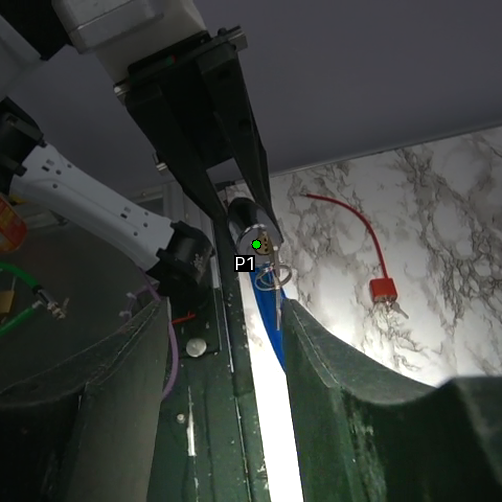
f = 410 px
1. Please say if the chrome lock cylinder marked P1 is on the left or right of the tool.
I'm going with right.
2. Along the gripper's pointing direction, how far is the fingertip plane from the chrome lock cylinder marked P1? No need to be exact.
Roughly 0.06 meters.
